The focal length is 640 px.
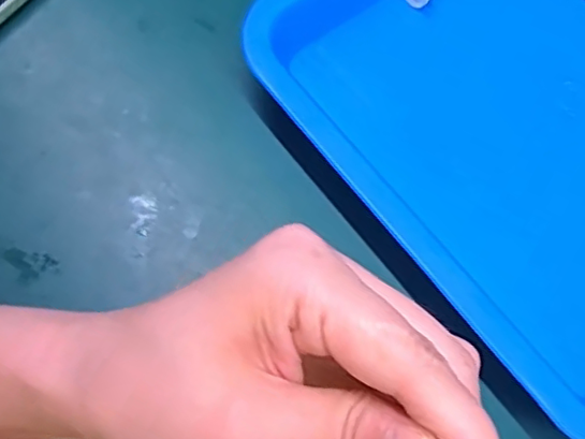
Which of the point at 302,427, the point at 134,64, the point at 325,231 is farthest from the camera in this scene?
the point at 134,64

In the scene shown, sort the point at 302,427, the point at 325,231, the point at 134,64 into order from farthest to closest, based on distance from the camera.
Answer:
1. the point at 134,64
2. the point at 325,231
3. the point at 302,427

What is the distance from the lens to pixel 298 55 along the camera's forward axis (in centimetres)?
30.6

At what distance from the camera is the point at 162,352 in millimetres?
161

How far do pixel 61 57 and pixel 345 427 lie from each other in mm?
255

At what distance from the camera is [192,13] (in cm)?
33.7

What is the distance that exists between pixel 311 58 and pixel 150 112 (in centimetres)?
8.6

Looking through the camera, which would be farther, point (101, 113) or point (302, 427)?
point (101, 113)

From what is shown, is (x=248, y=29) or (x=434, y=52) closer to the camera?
(x=248, y=29)

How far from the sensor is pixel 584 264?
29.8cm

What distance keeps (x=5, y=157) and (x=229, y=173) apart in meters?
0.111

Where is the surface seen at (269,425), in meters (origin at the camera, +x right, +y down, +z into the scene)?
(-0.005, 0.049, 0.153)

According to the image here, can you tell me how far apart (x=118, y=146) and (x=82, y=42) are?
0.062 metres

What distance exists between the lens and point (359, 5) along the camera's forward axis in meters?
0.332

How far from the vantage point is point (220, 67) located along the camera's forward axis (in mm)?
329

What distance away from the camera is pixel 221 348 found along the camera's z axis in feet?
0.517

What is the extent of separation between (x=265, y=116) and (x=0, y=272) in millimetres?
144

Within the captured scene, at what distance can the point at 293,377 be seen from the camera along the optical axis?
16.6cm

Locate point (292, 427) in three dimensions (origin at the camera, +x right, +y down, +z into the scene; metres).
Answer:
(0.000, 0.050, 0.155)

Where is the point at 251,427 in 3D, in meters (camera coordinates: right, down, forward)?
(-0.010, 0.049, 0.151)

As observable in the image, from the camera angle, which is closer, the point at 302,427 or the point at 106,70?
the point at 302,427

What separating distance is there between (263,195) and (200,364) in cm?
15.8

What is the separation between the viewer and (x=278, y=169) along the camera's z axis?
0.311 meters
